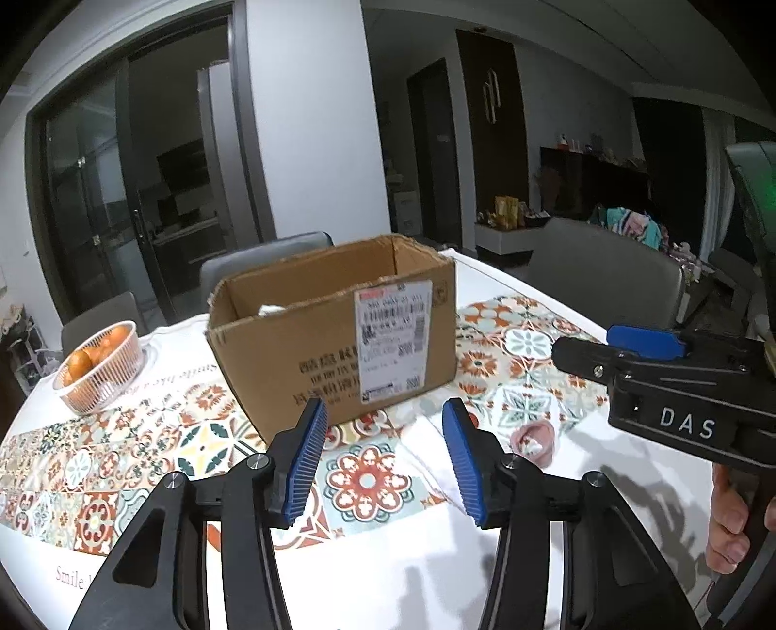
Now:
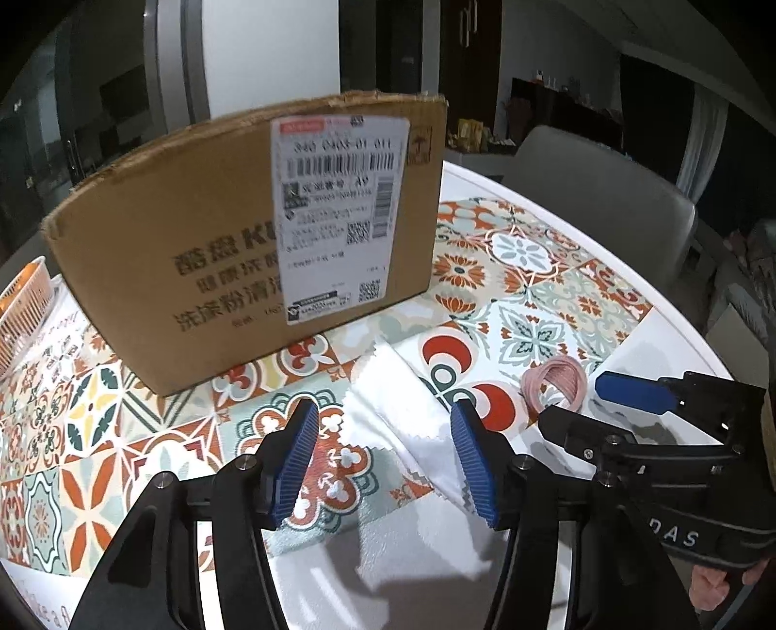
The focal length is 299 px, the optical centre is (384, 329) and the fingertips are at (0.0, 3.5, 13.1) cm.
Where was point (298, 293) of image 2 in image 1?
[369, 385]
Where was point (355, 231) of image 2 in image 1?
[403, 348]
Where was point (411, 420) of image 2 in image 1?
[435, 460]
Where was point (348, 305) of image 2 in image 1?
[400, 392]
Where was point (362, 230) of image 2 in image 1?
[407, 347]
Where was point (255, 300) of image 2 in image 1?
[343, 389]
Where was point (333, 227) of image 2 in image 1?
[390, 347]
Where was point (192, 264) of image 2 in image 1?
[309, 367]
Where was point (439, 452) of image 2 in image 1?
[450, 478]
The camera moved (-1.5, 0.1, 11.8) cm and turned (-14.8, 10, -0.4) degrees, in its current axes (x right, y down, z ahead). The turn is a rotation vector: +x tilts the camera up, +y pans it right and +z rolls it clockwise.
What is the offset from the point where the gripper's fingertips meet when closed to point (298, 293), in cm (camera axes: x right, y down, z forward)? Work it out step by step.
Match in image 1: (369, 385)
Lens distortion: too large to triangulate
Depth ≈ 17.4 cm
Right of the camera ≈ -5.2 cm
Down from the camera ≈ -2.2 cm
From the fingertips = (right, down, depth) - fingertips = (-5.2, -2.2, 17.4) - (0.0, 3.5, 13.1) = (-5.2, -5.7, 4.3) cm
If I closed now, would that point be between the fingertips? no
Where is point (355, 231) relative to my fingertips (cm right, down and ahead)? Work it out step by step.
Match in image 1: (403, 348)
Lens distortion: too large to triangulate
Depth ≈ 16.6 cm
Right of the camera ≈ -1.7 cm
Down from the camera ≈ -5.7 cm
From the fingertips = (right, down, depth) - fingertips = (-1.7, -5.7, 16.6) - (0.0, 3.5, 13.1) = (-1.7, -9.2, 3.5) cm
If I closed now, would that point be between the fingertips? no
